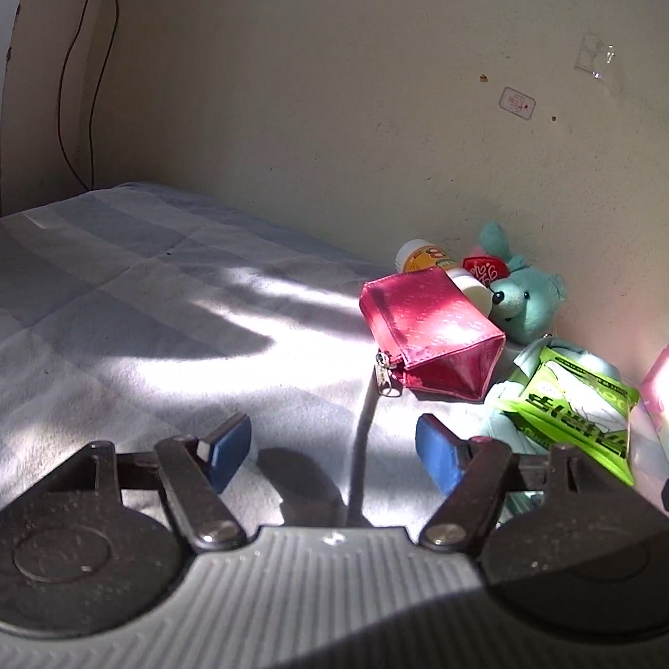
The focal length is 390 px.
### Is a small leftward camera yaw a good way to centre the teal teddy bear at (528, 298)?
no

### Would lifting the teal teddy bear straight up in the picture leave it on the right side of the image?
yes

